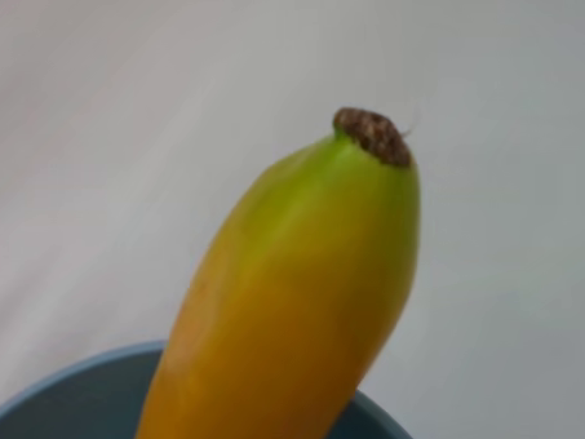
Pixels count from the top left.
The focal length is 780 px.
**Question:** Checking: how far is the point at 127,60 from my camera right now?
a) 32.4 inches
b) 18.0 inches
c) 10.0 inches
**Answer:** b)

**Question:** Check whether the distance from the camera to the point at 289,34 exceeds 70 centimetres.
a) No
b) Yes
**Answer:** a)

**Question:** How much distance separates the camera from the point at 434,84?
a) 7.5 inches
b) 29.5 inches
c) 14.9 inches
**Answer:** c)

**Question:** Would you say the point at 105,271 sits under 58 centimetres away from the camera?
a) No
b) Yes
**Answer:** b)

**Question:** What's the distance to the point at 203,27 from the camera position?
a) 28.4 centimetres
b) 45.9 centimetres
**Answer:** b)

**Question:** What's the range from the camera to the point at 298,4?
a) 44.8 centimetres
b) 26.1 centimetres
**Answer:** a)

